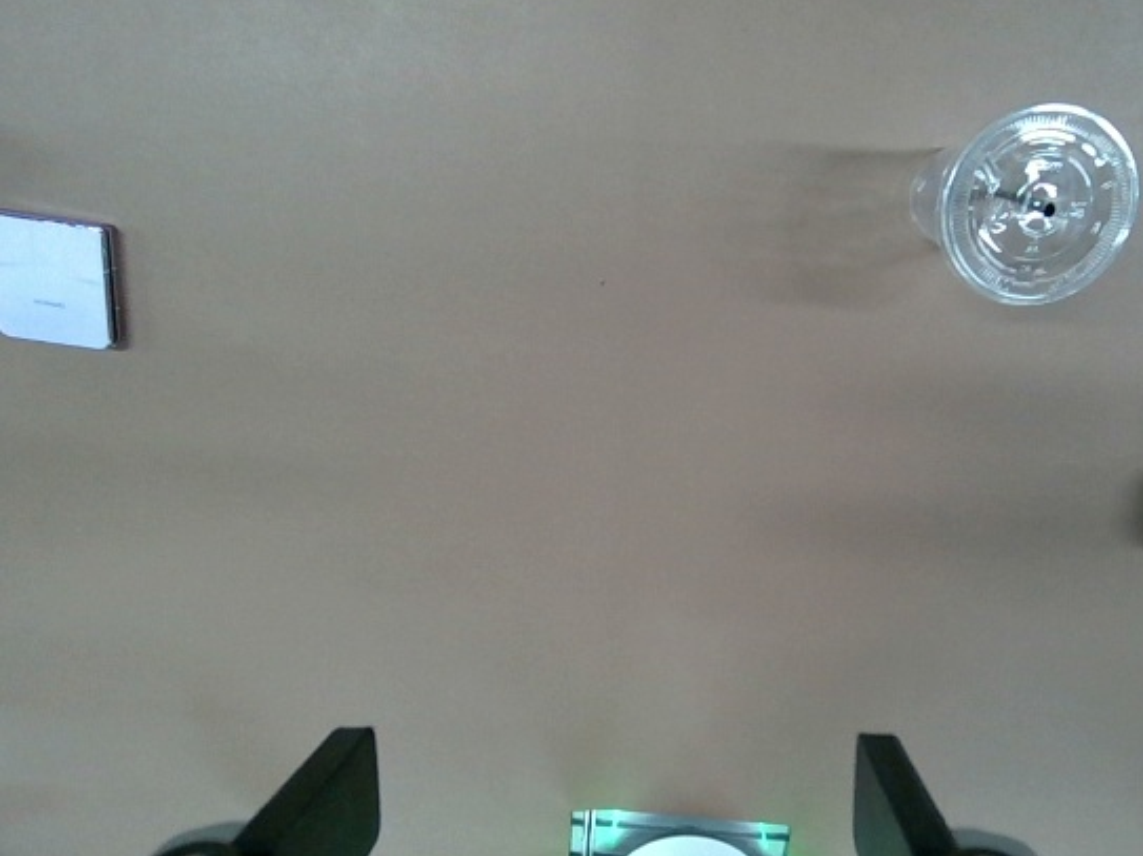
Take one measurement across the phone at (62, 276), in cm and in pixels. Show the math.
Physical size ≈ 8.8 cm
Endpoints: (62, 217), (62, 345)
Apparent size = 345 - 217 = 128 px
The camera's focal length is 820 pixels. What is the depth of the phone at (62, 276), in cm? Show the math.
Distance = focal length × physical size / apparent size = 820 × 8.8 / 128 = 56.4 cm
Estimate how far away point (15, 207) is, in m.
0.552
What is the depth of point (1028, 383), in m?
0.589
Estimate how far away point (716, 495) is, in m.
0.622
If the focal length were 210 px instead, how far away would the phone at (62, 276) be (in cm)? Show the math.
Distance = focal length × physical size / apparent size = 210 × 8.8 / 128 = 14.4 cm
